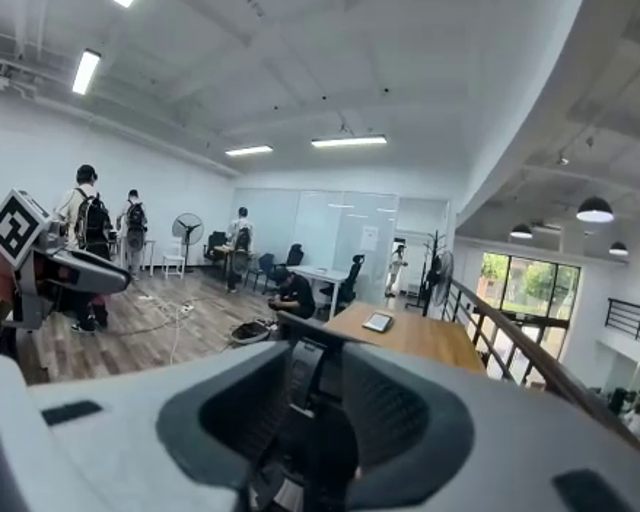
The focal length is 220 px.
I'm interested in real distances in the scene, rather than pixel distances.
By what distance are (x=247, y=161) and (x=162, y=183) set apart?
223.6 cm

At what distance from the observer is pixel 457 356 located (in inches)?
45.05

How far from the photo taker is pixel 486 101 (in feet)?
5.383

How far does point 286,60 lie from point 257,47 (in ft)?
1.482

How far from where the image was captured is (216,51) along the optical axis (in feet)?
7.386

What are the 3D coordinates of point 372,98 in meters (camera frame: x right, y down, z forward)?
(0.858, -2.525, 2.989)

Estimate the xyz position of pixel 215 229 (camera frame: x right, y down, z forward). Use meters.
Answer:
(-2.761, -0.665, 5.424)

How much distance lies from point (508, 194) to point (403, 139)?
3.463m

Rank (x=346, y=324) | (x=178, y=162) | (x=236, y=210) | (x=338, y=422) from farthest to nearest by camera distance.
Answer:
(x=236, y=210) > (x=178, y=162) > (x=346, y=324) > (x=338, y=422)

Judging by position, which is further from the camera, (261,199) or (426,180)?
(261,199)

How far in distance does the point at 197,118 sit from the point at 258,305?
14.381 feet

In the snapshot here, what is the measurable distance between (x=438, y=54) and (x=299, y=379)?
342.3 centimetres

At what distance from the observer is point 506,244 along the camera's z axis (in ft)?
16.769

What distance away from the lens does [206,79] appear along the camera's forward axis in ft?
9.315

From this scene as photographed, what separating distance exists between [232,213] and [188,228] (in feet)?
4.076

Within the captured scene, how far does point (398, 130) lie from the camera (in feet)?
12.145

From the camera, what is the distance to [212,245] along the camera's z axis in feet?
17.093

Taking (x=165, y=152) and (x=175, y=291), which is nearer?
(x=175, y=291)

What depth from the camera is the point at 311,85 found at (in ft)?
9.539

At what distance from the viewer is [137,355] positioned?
1.598 m

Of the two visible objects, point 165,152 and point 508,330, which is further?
point 165,152

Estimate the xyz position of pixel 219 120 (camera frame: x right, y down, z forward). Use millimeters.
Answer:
(-2283, -3035, 4170)

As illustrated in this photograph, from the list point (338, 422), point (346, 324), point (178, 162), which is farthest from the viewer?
point (178, 162)
